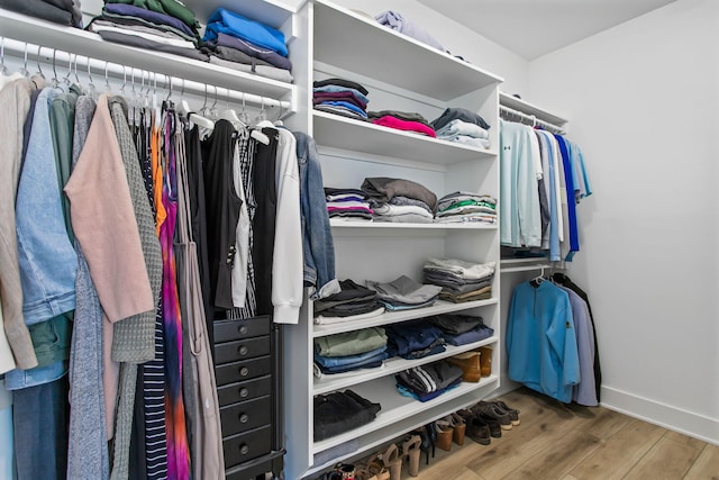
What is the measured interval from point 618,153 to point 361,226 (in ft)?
6.53

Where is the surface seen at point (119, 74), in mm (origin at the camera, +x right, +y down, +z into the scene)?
(-736, -507, 1042)

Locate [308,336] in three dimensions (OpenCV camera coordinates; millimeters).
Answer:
(-185, 349, 1227)

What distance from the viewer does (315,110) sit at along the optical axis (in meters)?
1.28

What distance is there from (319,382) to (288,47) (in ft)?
4.40

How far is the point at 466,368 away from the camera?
1871 millimetres

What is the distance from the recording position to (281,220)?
1114 mm

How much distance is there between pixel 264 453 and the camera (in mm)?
1133

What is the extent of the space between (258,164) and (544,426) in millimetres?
2141

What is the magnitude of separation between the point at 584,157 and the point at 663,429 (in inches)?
69.4

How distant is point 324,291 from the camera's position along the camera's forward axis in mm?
1191

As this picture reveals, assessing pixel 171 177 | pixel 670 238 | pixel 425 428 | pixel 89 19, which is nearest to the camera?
pixel 171 177

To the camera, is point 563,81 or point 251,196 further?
point 563,81

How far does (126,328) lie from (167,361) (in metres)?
0.17

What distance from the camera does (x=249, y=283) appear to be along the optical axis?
1.13 meters

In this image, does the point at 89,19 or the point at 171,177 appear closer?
the point at 171,177

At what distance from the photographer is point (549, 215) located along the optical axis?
1.97m

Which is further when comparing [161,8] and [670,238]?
[670,238]

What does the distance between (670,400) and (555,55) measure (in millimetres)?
2450

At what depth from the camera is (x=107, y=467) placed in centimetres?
82

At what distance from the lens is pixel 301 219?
1.19 meters

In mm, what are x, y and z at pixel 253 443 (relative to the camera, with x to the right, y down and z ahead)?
(-347, 665, 1111)

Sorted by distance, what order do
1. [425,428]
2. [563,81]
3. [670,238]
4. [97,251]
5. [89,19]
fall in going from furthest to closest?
[563,81]
[670,238]
[425,428]
[89,19]
[97,251]
